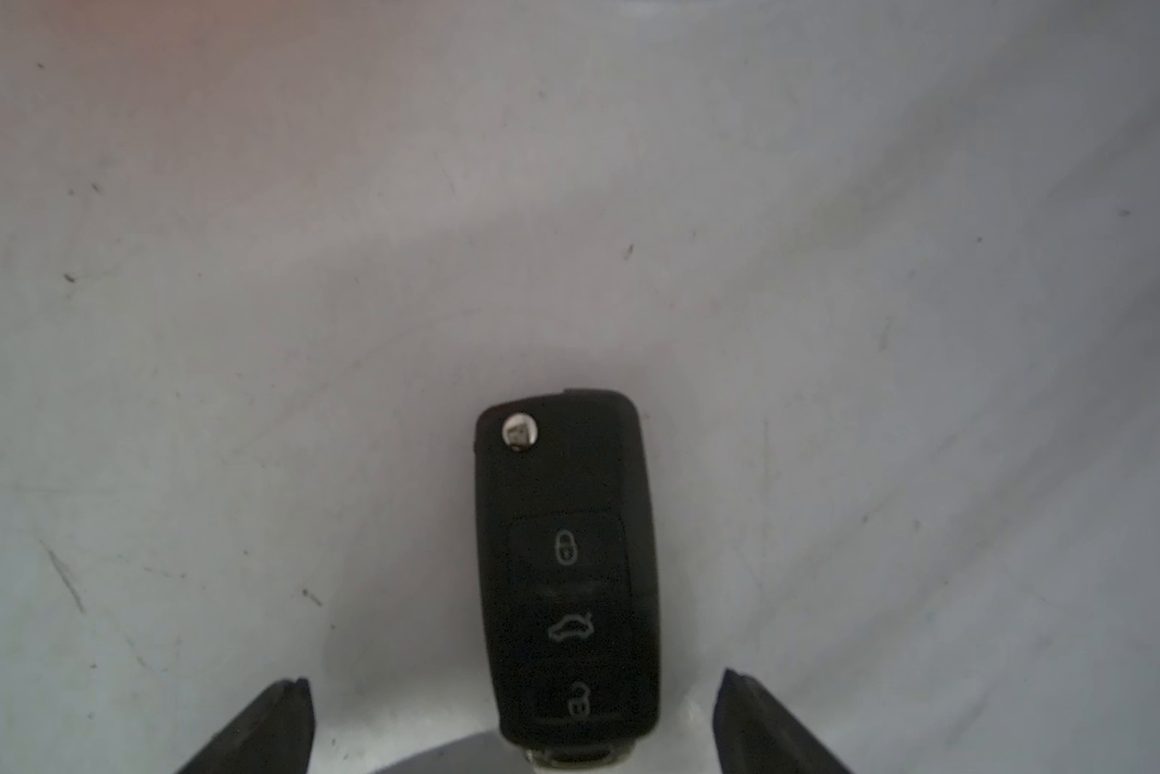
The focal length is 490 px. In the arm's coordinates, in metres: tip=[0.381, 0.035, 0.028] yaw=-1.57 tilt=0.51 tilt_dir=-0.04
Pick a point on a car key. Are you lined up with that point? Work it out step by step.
Car key: pixel (564, 573)
Spot straight below the gripper: (515, 708)
Error right in the image ≈ 0.008 m
Error up in the image ≈ 0.025 m
Image right, in the arm's axes = (cos(yaw), sin(yaw)) = (cos(-1.57), sin(-1.57)) = (0.001, -1.000)
Image up, in the arm's axes = (-sin(yaw), cos(yaw)) = (1.000, 0.001)
Move = error right · image right + error up · image up = 0.008 · (0.001, -1.000) + 0.025 · (1.000, 0.001) = (0.025, -0.008) m
Target = tip + move = (0.381, 0.035) + (0.025, -0.008) = (0.406, 0.027) m
Length of the move = √(0.025² + (-0.008)²) = 0.026 m
Lined up (within 0.02 m)? 0.026 ≥ 0.02, so no
